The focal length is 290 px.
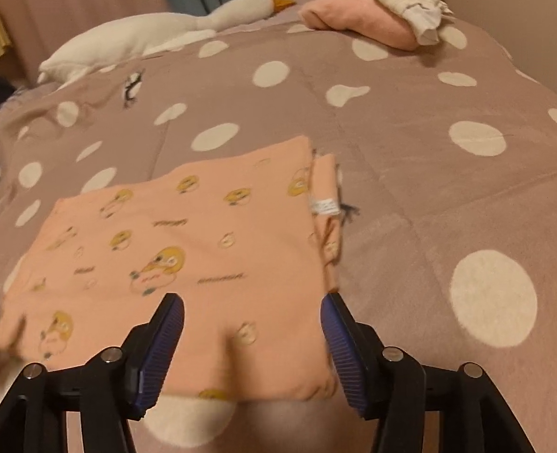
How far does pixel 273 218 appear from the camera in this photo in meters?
0.210

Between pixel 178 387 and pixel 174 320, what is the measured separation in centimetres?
7.5

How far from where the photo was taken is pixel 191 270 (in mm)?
199

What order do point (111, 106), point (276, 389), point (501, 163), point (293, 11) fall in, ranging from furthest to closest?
1. point (293, 11)
2. point (111, 106)
3. point (501, 163)
4. point (276, 389)

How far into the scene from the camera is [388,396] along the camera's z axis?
6.4 cm

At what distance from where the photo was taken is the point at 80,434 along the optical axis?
0.403 feet

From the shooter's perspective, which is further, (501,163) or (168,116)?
(168,116)

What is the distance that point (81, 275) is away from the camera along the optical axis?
22.1 cm

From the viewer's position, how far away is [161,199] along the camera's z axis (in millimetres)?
272

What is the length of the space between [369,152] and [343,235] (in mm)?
106

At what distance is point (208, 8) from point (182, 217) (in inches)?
48.81

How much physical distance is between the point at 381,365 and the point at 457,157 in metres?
0.236

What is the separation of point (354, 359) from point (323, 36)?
555 millimetres

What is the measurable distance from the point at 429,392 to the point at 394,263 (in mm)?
117

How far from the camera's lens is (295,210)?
0.661 ft

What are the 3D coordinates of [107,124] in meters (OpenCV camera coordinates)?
(-0.373, -0.227, 0.531)

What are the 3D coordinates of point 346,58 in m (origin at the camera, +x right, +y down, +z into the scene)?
(0.125, -0.293, 0.439)

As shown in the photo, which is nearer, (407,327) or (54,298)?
(407,327)

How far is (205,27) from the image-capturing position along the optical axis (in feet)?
2.403

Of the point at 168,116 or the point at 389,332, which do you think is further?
the point at 168,116

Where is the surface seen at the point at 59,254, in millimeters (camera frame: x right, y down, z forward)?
(-240, 32, 251)

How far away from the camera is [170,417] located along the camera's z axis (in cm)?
13.3

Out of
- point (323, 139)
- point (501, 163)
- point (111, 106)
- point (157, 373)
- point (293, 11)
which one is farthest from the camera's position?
point (293, 11)
